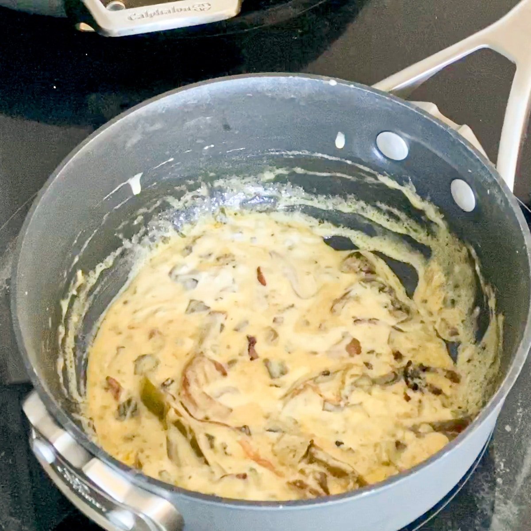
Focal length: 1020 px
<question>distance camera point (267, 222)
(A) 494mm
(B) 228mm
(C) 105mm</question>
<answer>(A)</answer>
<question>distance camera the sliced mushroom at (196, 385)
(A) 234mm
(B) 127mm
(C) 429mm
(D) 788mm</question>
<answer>(C)</answer>
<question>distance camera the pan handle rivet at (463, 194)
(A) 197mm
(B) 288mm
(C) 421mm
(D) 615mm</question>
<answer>(C)</answer>
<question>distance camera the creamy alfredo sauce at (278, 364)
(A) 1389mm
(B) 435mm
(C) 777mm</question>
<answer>(B)</answer>
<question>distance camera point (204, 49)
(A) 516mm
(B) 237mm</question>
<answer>(A)</answer>
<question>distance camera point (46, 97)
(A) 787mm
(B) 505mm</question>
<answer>(B)</answer>
